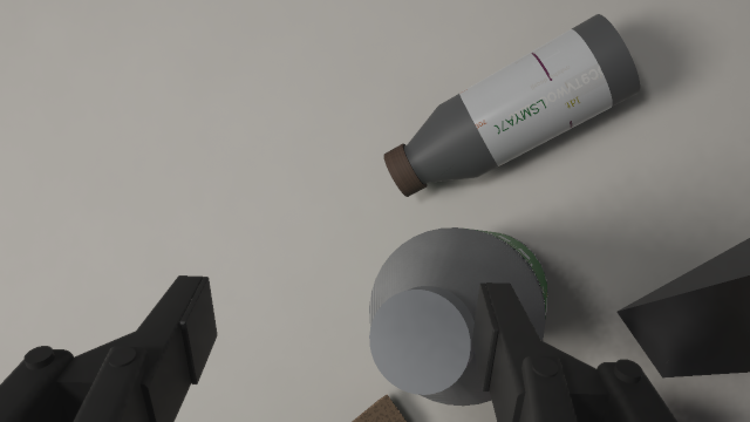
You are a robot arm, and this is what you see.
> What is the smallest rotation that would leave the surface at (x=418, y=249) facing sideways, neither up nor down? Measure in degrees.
30
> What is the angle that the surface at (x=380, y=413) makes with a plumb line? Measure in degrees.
45
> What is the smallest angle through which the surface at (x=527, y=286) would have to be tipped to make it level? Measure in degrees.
60
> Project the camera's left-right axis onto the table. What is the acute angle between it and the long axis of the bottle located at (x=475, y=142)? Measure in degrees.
26
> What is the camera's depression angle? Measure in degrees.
71
